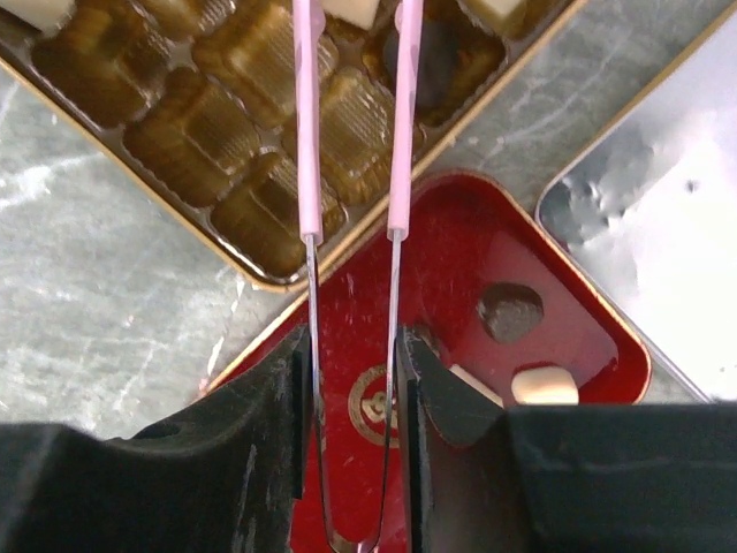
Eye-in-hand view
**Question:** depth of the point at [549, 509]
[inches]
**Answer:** 1.2

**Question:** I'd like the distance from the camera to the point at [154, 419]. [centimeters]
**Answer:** 28.9

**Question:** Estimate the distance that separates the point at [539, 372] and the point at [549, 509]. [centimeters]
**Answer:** 25.7

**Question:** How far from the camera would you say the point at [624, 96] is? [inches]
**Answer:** 9.3

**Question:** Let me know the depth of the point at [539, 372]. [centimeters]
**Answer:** 27.2

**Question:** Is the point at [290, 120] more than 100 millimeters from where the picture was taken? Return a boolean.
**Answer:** true

